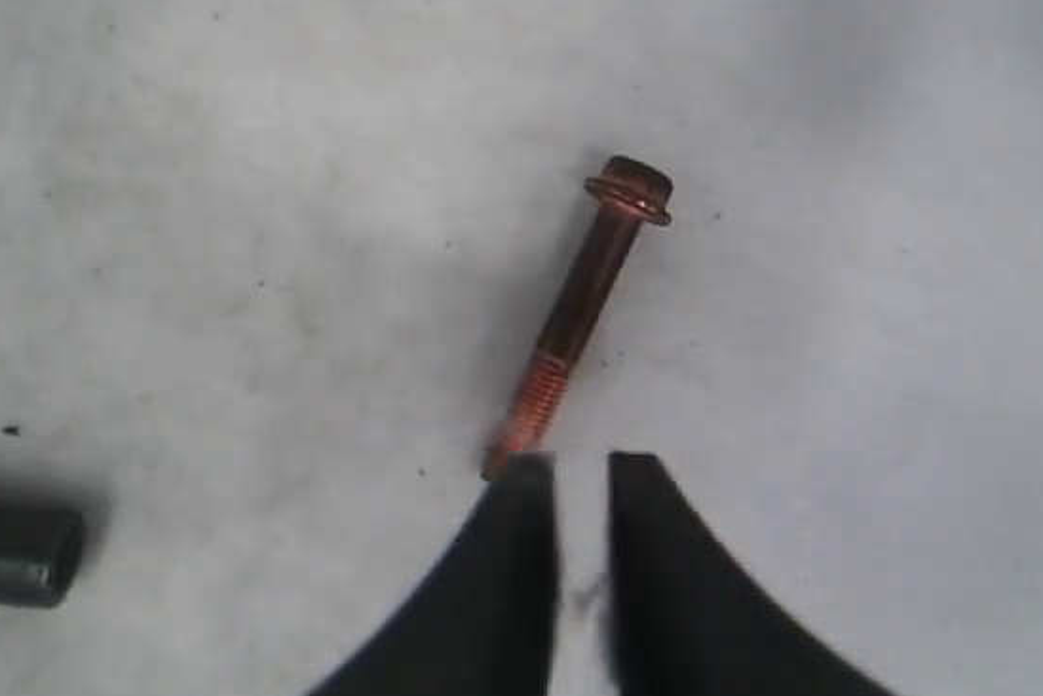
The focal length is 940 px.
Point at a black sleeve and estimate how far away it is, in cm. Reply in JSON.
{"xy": [14, 550], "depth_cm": 16.8}
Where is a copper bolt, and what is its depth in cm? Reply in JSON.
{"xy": [589, 310], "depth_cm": 19.6}
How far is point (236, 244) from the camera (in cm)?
19.0
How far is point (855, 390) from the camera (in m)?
0.214
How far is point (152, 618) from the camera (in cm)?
18.3
